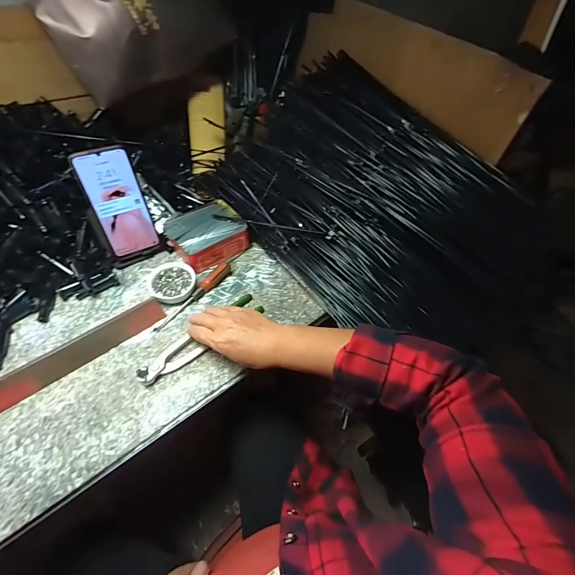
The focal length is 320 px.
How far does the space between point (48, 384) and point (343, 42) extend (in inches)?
32.41

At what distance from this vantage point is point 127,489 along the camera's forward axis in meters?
0.763

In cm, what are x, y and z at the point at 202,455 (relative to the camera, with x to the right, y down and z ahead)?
(-24.3, 48.1, 90.8)

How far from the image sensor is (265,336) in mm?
399

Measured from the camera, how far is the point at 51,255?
54.1 centimetres

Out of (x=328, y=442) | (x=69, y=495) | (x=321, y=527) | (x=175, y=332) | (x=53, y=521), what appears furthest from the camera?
(x=328, y=442)

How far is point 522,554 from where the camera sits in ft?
0.596

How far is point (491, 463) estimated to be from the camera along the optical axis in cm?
23.7

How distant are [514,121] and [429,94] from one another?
0.171 m

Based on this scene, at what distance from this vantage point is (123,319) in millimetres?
492

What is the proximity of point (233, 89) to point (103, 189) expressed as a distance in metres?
0.388

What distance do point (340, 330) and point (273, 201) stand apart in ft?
0.982

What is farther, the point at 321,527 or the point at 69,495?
the point at 69,495

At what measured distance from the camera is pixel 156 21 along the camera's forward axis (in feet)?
1.771

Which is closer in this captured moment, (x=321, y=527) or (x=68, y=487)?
(x=321, y=527)

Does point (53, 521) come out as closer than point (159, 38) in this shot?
No

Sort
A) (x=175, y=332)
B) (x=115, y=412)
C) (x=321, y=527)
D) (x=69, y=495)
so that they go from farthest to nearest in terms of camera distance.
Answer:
1. (x=175, y=332)
2. (x=115, y=412)
3. (x=69, y=495)
4. (x=321, y=527)

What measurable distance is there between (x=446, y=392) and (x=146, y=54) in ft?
2.241

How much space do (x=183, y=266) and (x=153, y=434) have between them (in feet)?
0.847

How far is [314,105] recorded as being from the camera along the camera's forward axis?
0.599 m

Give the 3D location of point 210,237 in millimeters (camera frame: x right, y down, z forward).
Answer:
(-134, -86, 559)

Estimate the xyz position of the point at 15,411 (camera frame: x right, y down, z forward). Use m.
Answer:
(-0.352, 0.161, 0.417)

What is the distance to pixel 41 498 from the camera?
1.195 feet
